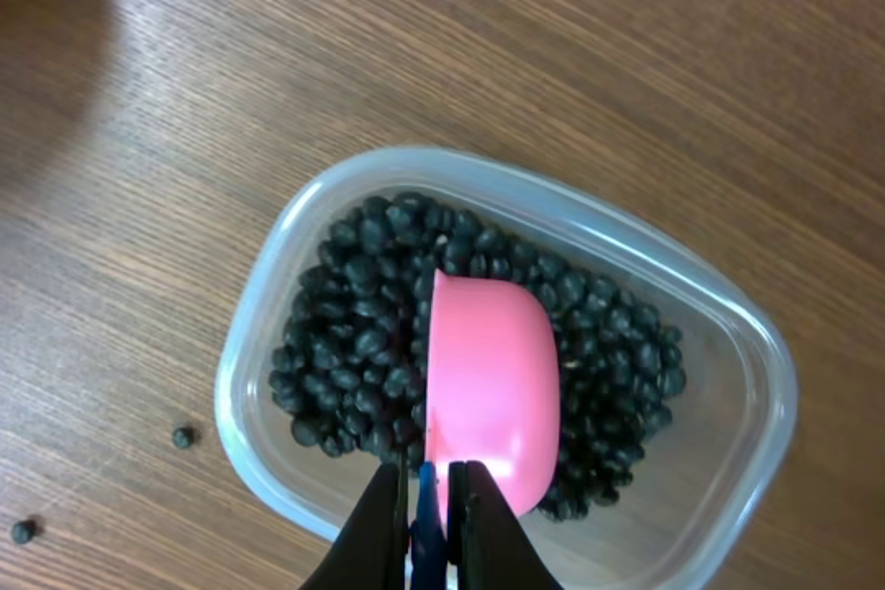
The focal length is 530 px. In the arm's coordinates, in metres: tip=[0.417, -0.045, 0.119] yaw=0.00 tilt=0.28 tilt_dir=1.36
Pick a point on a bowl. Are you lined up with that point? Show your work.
Bowl: pixel (723, 476)
Spot straight below the gripper: (420, 359)
Error right in the picture ≈ 0.092 m
Error up in the picture ≈ -0.030 m
Picture right, in the arm's axes = (cos(yaw), sin(yaw)) = (cos(0.00), sin(0.00)) = (1.000, 0.000)
Picture up, in the arm's axes = (-sin(yaw), cos(yaw)) = (0.000, 1.000)
Move = error right * picture right + error up * picture up = 0.092 * (1.000, 0.000) + (-0.030) * (0.000, 1.000) = (0.092, -0.030) m
Target = tip + move = (0.417, -0.045) + (0.092, -0.030) = (0.509, -0.075) m
Length of the move = sqrt(0.092^2 + (-0.030)^2) = 0.097 m
Lined up (within 0.02 m)? 0.097 >= 0.02, so no
